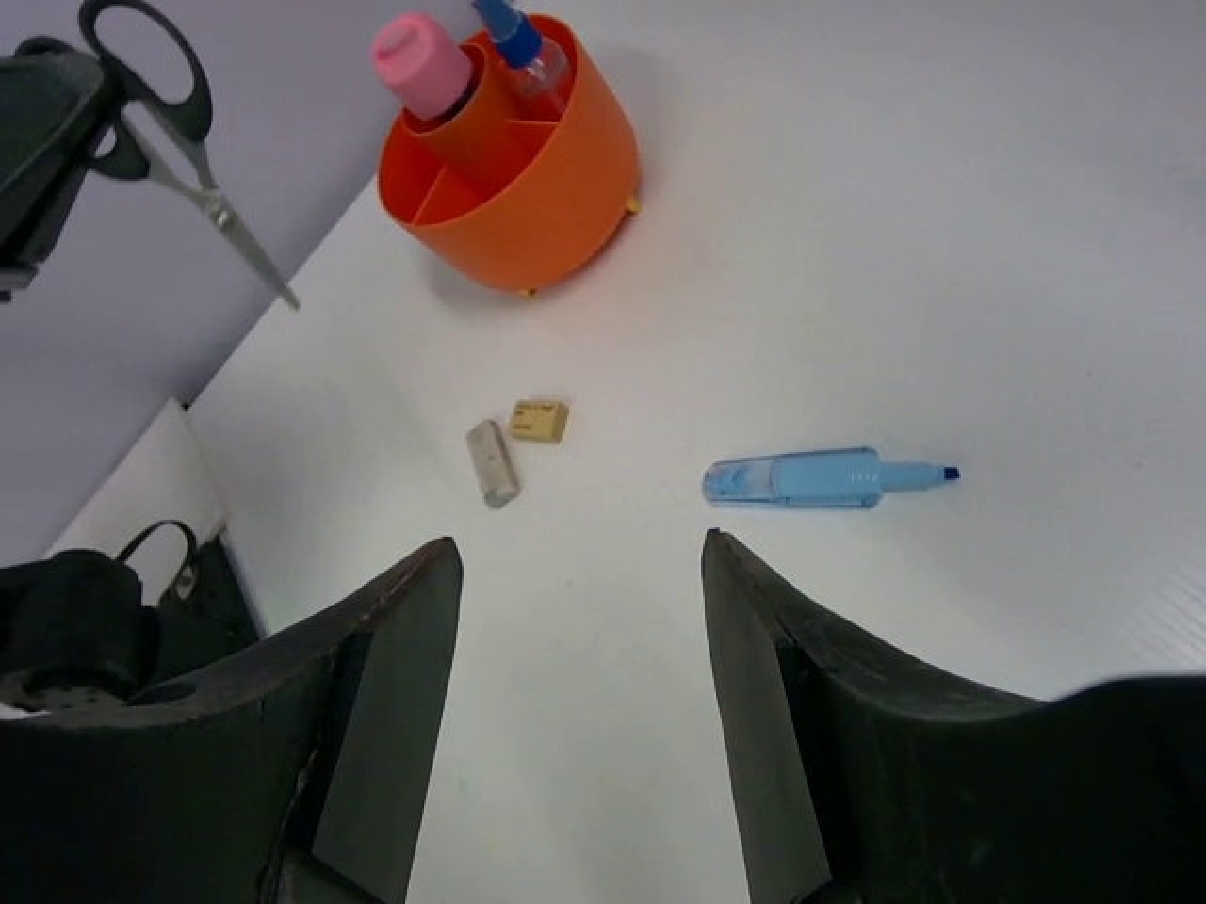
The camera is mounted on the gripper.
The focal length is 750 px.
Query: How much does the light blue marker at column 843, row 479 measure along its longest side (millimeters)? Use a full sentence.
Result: Tip to tip, the light blue marker at column 843, row 479 measures about 113 mm.
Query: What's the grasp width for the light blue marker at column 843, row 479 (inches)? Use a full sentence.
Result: The physical width of the light blue marker at column 843, row 479 comes out to 1.0 in.
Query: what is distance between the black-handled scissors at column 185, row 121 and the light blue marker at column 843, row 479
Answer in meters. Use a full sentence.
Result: The Euclidean distance from the black-handled scissors at column 185, row 121 to the light blue marker at column 843, row 479 measures 0.294 m.
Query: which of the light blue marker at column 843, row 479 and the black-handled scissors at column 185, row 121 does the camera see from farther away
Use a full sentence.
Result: Of the two, the light blue marker at column 843, row 479 and the black-handled scissors at column 185, row 121, the farther is the light blue marker.
